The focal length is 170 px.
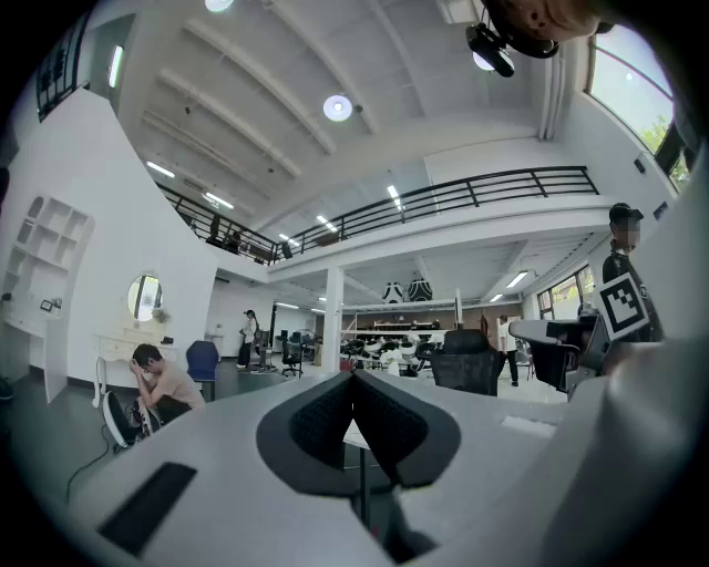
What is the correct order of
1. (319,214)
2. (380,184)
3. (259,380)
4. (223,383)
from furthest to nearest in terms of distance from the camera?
(319,214) → (380,184) → (259,380) → (223,383)

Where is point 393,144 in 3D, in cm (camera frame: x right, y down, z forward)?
(107.8, -366.1, 351.0)

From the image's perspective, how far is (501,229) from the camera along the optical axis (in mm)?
1796

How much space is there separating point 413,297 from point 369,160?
3.79 meters

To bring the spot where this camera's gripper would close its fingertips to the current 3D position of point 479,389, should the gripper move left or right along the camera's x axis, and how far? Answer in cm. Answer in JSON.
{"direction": "right", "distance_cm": 82.6}

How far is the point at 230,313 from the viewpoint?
14.884ft

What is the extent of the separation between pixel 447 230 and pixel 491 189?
131.1 centimetres

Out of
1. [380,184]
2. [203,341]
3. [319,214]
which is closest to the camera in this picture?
[203,341]

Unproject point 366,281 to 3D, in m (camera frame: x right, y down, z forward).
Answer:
(0.413, -0.105, 4.932)

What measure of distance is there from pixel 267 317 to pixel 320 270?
3581 mm

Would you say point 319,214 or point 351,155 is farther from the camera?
point 319,214

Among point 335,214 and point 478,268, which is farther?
point 335,214

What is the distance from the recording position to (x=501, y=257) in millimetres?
2738

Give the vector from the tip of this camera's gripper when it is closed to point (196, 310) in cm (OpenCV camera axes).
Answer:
(-222.9, 30.8, 175.6)

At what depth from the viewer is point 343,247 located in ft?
10.20

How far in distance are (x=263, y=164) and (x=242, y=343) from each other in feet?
20.03

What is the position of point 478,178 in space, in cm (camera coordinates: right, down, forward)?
(222.6, -189.2, 224.7)

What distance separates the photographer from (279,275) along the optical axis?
13.948ft

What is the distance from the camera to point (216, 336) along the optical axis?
12.933 ft

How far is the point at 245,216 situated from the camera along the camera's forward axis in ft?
22.44

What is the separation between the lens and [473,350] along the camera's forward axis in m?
0.96

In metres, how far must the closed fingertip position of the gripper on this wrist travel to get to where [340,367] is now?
3.21

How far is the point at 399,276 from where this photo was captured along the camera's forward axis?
4.34 metres

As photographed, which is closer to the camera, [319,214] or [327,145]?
[327,145]

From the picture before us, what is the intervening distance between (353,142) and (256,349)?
7519 millimetres

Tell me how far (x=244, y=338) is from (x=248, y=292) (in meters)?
1.52

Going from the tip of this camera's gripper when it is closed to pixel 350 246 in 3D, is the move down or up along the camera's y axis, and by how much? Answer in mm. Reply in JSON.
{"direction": "up", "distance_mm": 774}
